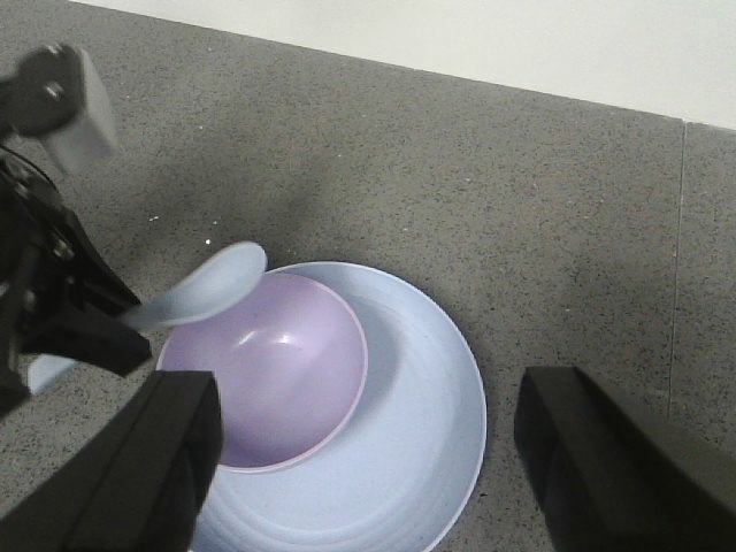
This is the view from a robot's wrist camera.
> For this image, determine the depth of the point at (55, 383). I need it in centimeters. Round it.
42
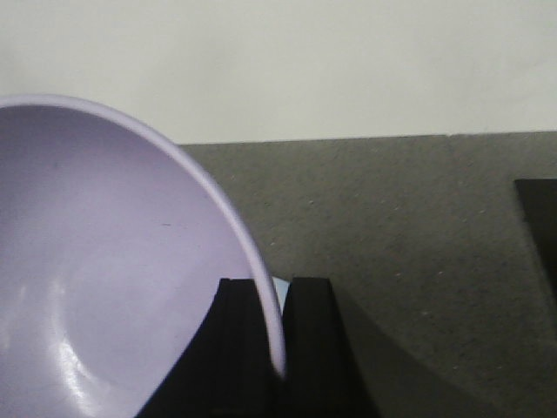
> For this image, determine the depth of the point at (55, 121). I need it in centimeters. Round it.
13
